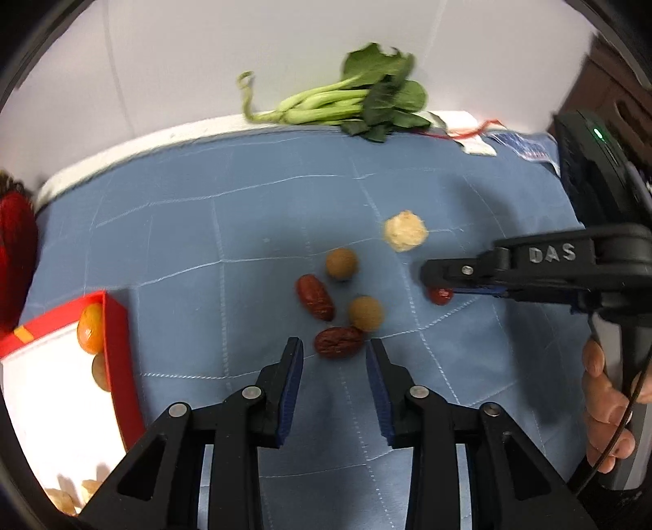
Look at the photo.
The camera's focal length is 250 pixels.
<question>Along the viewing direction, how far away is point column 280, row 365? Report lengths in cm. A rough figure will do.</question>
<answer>Looks like 10 centimeters.</answer>
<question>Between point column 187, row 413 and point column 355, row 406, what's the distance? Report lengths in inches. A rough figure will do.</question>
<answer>About 4 inches, straight-line.</answer>
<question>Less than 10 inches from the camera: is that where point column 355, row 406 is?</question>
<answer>yes</answer>
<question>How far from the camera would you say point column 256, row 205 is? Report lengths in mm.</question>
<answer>I'd say 186 millimeters.</answer>
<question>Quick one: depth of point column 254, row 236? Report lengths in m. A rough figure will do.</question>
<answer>I'd estimate 0.17 meters.</answer>
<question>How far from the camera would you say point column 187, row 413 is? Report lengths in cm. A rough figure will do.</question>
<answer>6 centimeters or so.</answer>
